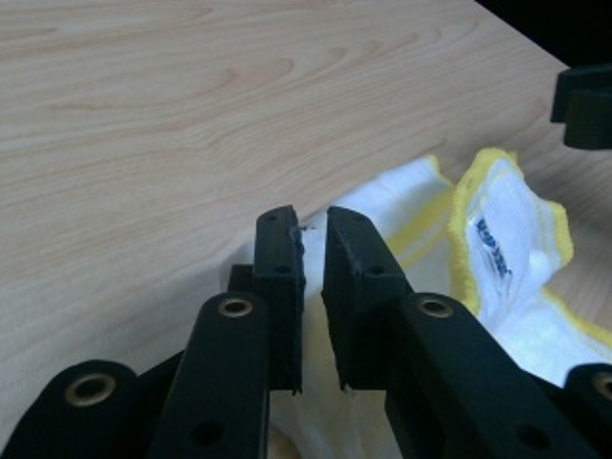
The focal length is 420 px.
(1) What's the depth to the spot at pixel (574, 238)? Measure in millimetres. Roughly is fine.
Solution: The depth is 238 millimetres.
(2) What's the as-the-crow-flies distance from the spot at pixel (454, 329) to the cloth at pixel (479, 259)? Measure in millimetres. Roughly is fine.
Solution: The distance is about 63 millimetres.
(3) What is the depth value of the spot at pixel (454, 329)? Measure in millimetres. Roughly is fine.
Solution: The spot at pixel (454, 329) sits about 66 millimetres away.
